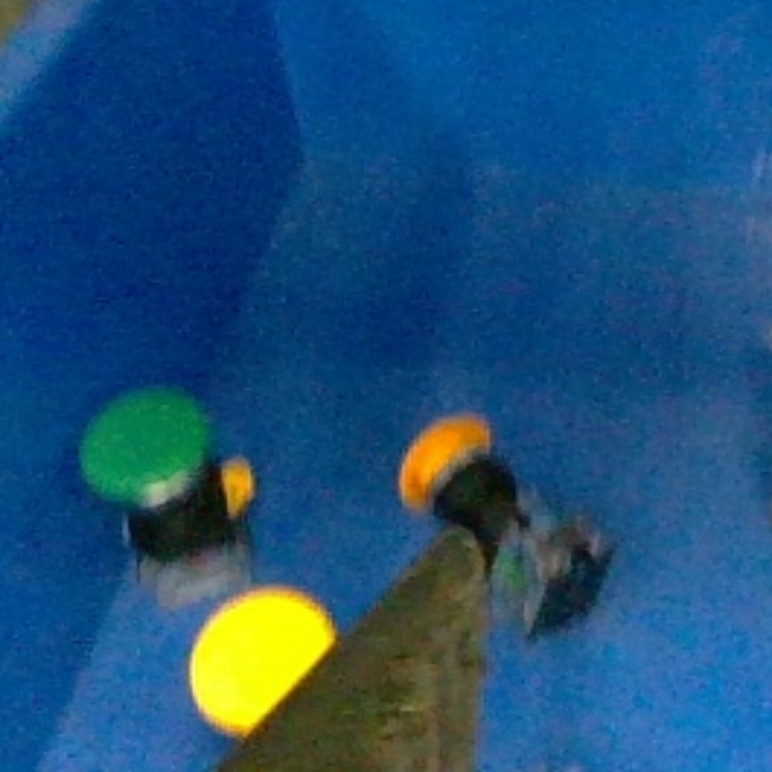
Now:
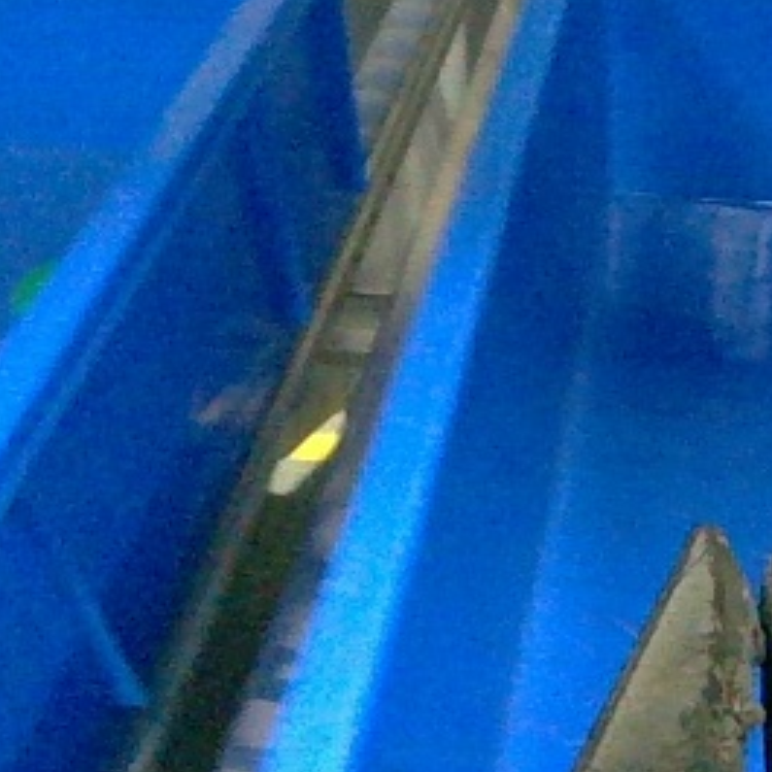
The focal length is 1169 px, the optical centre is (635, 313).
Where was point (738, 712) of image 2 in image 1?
on the gripper
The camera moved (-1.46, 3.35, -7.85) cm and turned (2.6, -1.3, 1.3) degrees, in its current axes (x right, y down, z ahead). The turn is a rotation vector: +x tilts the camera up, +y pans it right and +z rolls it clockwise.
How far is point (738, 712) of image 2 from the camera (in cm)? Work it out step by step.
Same point in image 1: it moves with the camera, so can't triangulate
Depth by eye ≈ 7.5 cm
